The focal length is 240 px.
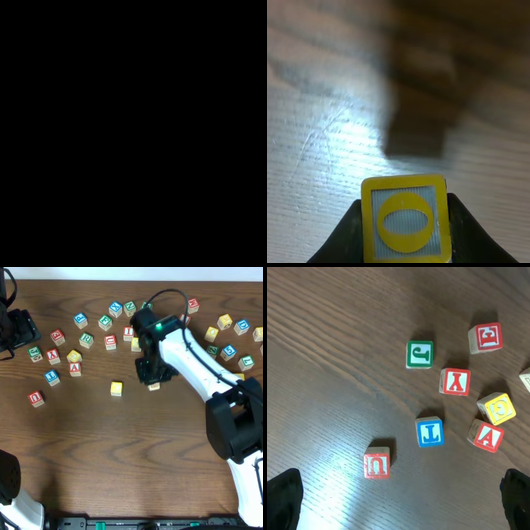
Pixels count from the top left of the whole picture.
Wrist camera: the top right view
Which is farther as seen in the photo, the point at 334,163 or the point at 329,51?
the point at 334,163

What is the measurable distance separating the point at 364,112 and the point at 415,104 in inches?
0.96

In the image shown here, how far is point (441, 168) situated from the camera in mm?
125

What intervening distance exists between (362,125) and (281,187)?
6.3cm

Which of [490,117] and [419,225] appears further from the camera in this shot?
[490,117]

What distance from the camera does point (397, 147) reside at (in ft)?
0.394

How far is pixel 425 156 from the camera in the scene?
12.2 centimetres

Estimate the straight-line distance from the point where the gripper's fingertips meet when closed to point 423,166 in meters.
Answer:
0.036

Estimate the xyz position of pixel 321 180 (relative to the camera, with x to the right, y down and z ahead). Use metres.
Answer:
(-0.043, 0.027, 0.131)

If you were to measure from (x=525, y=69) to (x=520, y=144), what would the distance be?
0.037 metres

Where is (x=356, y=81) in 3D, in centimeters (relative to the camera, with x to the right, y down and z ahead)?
(-1.9, -2.2, 10.5)

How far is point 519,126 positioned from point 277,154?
123 millimetres

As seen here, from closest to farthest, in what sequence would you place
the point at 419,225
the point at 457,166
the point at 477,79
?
the point at 419,225 → the point at 477,79 → the point at 457,166

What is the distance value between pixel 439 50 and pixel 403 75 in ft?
0.060

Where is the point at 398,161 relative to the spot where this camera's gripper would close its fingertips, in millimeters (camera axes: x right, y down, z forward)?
(0, -19, 29)

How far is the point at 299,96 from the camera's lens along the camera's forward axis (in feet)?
0.358

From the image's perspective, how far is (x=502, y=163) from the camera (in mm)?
123

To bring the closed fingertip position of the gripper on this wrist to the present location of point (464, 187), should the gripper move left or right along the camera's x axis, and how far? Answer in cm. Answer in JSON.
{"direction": "right", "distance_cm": 3.7}

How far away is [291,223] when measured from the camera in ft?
0.481

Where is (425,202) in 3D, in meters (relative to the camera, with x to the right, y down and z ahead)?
(0.009, 0.025, 0.084)

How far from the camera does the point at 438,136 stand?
11.7 cm

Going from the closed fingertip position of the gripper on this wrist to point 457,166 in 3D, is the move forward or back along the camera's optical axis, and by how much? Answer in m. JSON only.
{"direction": "forward", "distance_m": 0.029}

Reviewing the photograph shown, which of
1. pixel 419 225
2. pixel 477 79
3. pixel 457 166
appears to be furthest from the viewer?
pixel 457 166

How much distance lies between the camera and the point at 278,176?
0.428 feet

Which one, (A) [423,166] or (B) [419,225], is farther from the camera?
(A) [423,166]

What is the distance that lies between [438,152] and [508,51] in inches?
2.18

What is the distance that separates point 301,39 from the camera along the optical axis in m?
0.098
